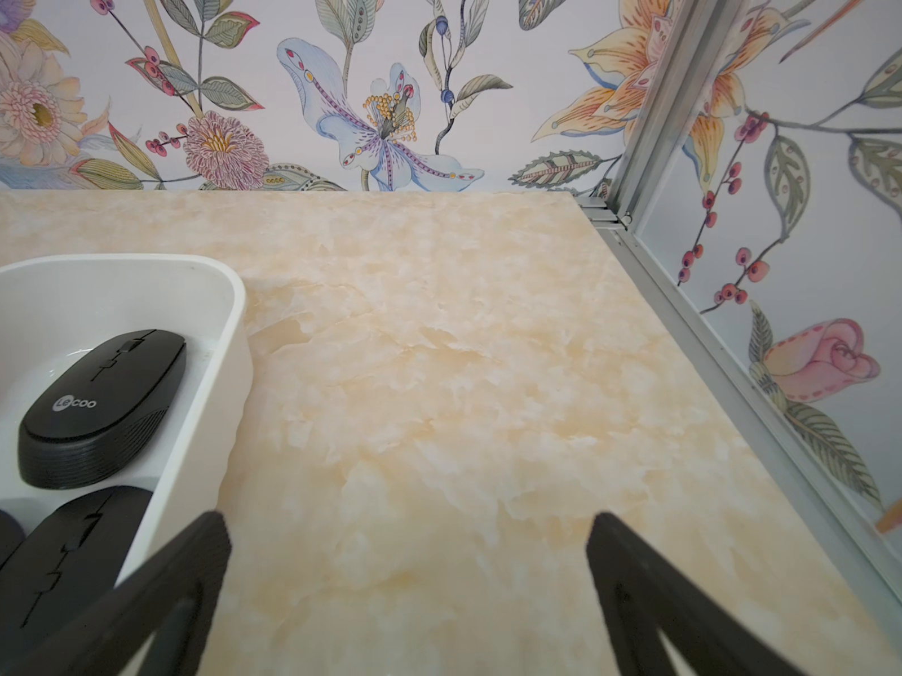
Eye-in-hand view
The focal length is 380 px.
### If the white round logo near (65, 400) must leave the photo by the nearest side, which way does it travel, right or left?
left

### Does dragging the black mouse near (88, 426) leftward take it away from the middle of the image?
yes

